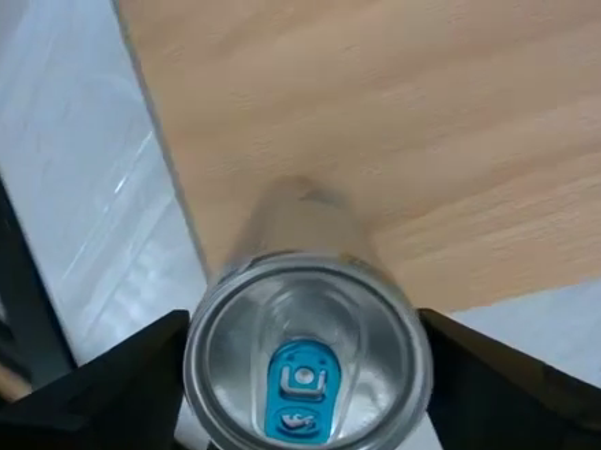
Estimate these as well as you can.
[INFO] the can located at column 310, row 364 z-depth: 8.5 cm
